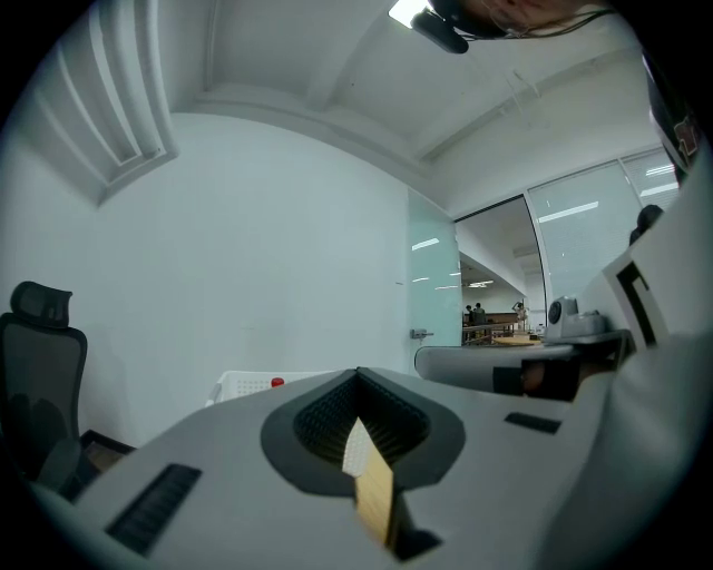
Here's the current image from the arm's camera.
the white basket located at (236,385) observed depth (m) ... 0.370
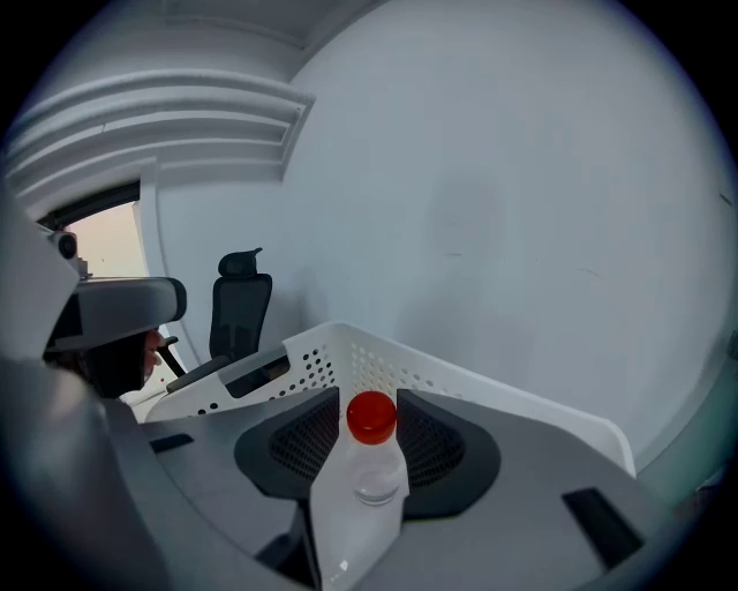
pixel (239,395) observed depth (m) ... 0.158
